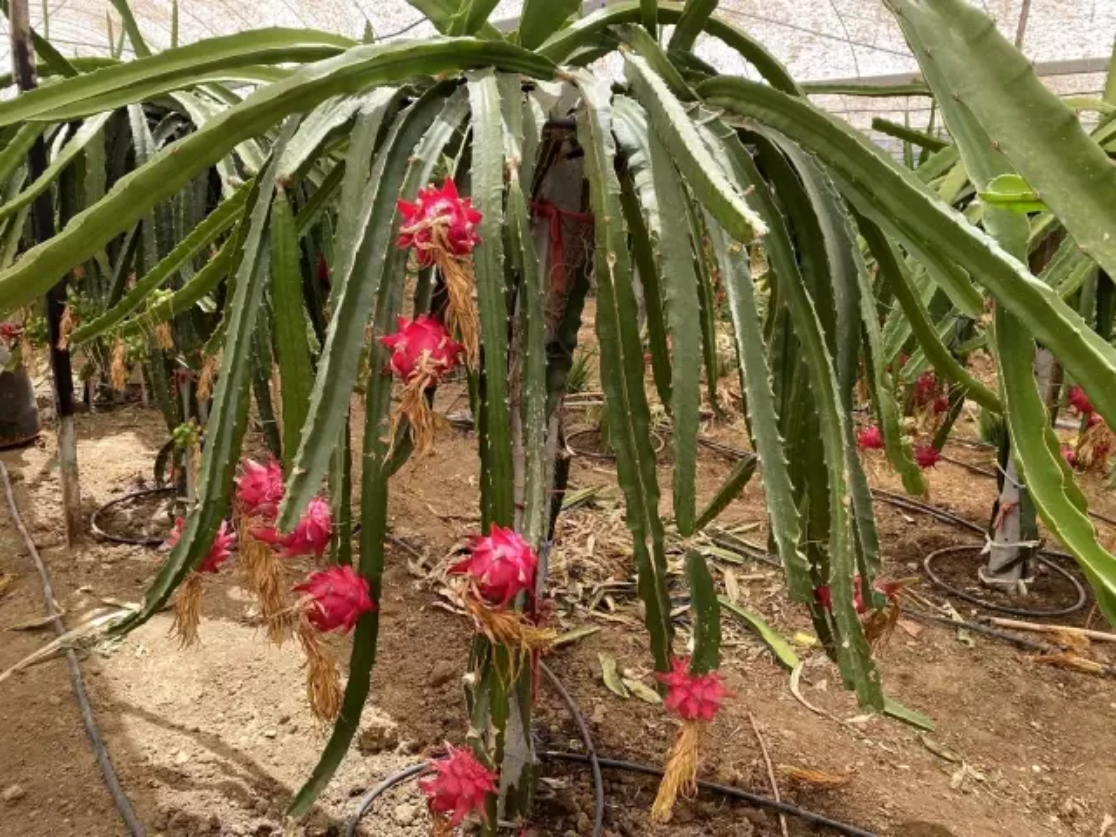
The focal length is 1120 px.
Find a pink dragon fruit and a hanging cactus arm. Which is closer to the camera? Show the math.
Pink dragon fruit: pixel (499, 565), depth ~ 137.4 cm
Hanging cactus arm: pixel (626, 368), depth ~ 158.4 cm
Comparison: 137.4 < 158.4
Closer: pink dragon fruit
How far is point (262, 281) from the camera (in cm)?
154.3
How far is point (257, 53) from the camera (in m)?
1.776
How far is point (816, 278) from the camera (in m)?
1.711
